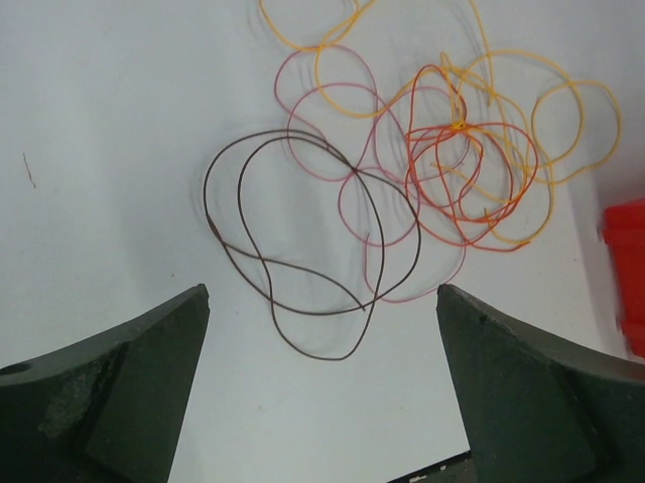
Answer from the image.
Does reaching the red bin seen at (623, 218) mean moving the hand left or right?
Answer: For the red bin seen at (623, 218), it's right.
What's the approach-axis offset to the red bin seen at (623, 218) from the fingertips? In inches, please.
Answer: Looks like 6.3 in.
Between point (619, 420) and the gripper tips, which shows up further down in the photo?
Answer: Point (619, 420) is further down in the photo.
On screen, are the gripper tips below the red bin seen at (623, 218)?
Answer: Yes.
